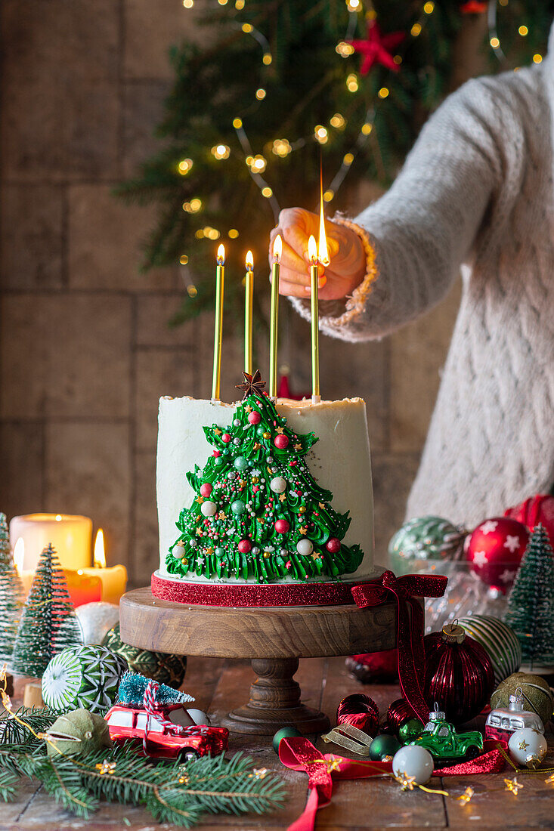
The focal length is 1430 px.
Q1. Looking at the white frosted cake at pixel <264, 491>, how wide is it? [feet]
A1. about 0.6 ft

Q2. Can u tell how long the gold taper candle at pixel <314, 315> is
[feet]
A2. about 0.5 ft

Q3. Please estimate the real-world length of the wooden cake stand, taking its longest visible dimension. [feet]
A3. about 0.8 ft

